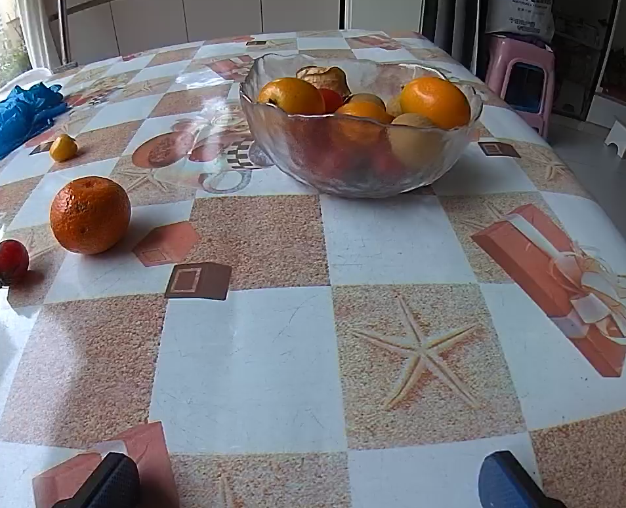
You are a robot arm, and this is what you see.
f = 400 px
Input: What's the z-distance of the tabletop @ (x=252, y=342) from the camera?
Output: roughly 136 mm
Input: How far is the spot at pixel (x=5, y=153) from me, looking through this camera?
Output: roughly 288 mm
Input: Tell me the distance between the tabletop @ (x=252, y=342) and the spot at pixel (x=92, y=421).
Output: roughly 63 mm
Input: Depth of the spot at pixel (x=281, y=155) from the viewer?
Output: roughly 185 mm
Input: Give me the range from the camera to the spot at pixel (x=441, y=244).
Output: roughly 176 mm
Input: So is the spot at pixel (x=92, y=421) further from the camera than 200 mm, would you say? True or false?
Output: false
